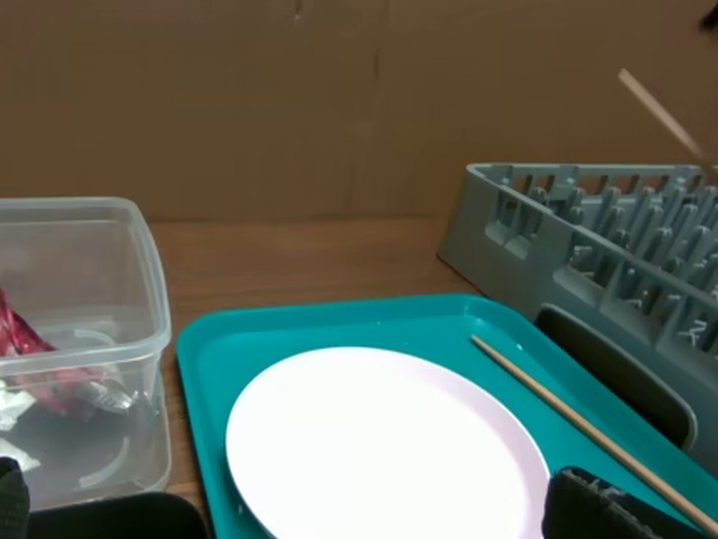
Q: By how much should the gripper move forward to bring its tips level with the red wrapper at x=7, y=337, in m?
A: Roughly 0.231 m.
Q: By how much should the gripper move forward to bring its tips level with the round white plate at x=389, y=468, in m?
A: Roughly 0.173 m.
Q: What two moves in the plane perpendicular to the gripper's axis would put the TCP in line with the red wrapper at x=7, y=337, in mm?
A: The sideways and vertical offset from the gripper's axis to the red wrapper at x=7, y=337 is 182 mm left and 105 mm down.
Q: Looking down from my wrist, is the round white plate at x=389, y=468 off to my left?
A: no
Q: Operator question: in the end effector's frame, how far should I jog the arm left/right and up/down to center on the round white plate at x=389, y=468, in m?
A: The gripper should go 0.060 m right and 0.159 m down.
